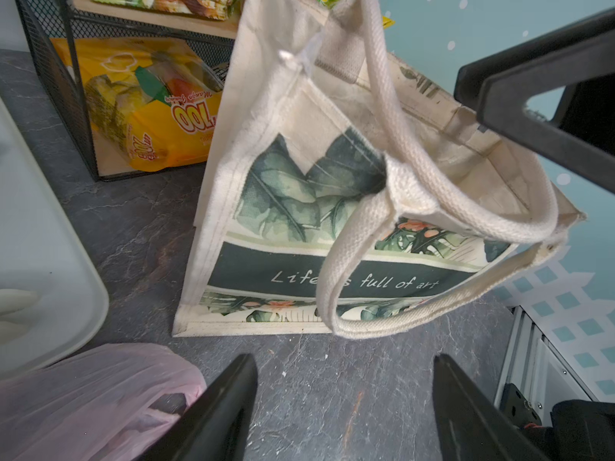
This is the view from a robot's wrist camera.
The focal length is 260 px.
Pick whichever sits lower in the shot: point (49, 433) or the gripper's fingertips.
Point (49, 433)
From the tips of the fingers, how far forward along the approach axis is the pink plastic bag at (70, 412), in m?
0.038 metres
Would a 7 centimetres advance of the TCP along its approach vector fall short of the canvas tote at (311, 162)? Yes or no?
No
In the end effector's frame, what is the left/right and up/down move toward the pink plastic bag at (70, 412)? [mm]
Left by 174 millimetres, then down by 88 millimetres
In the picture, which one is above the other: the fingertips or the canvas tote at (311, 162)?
The canvas tote at (311, 162)
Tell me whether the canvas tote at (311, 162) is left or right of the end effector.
Left
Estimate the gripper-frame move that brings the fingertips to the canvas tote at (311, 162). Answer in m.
Left by 0.012 metres, then up by 0.060 metres, then forward by 0.049 metres
